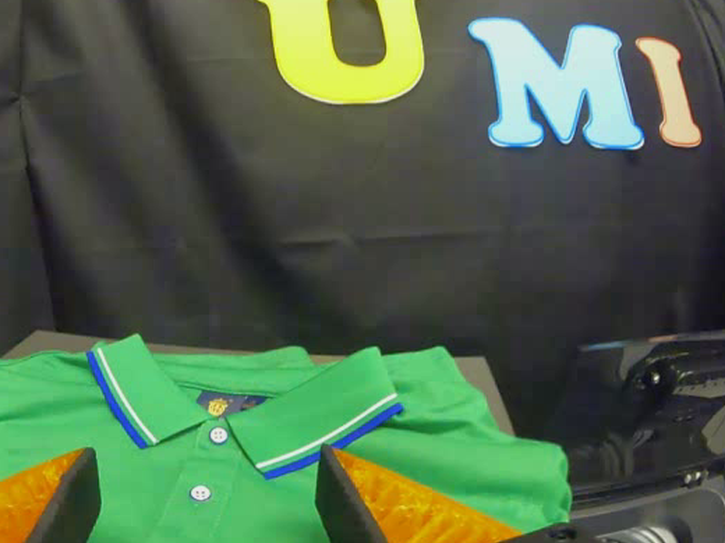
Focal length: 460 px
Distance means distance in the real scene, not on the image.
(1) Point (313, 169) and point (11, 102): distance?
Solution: 58.4 centimeters
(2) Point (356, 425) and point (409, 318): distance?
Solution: 70.9 centimeters
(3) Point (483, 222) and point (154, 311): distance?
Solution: 68.3 centimeters
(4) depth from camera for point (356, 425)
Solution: 21.9 centimeters
